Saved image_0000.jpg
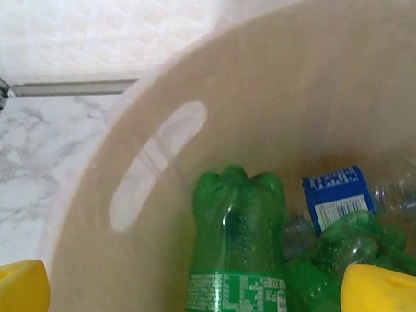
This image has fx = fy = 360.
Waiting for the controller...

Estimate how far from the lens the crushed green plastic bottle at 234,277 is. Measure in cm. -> 20.5 cm.
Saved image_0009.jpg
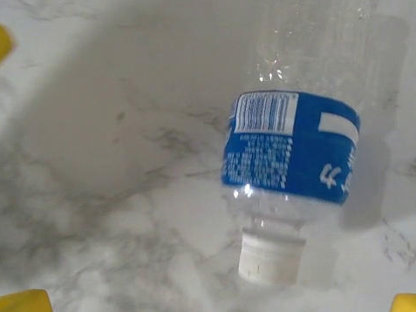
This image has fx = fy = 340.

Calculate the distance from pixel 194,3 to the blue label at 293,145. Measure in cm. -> 14.5 cm.
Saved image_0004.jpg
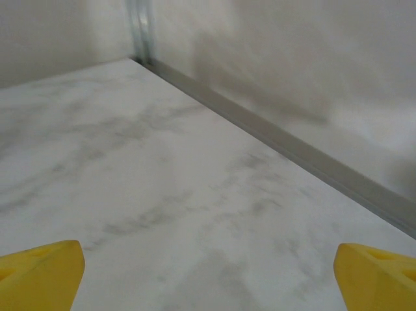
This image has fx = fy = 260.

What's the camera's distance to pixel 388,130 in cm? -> 23.4 cm.
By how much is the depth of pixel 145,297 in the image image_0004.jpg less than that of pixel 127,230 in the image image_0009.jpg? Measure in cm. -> 6.8 cm.
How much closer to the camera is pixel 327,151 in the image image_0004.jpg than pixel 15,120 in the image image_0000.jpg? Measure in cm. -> 38.0 cm.
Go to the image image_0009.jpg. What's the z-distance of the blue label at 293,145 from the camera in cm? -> 14.1 cm.
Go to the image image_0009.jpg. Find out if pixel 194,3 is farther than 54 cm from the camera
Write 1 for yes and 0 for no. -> 0
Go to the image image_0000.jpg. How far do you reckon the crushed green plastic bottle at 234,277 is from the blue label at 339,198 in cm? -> 10.0 cm.
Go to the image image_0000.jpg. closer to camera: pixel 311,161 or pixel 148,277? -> Pixel 148,277.
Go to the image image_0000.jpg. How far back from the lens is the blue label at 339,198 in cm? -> 25.7 cm.
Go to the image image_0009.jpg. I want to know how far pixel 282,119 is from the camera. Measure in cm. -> 14.4 cm.
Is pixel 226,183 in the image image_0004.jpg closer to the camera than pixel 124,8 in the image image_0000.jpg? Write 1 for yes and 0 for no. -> 1
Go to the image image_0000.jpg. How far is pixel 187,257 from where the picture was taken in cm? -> 25.4 cm.
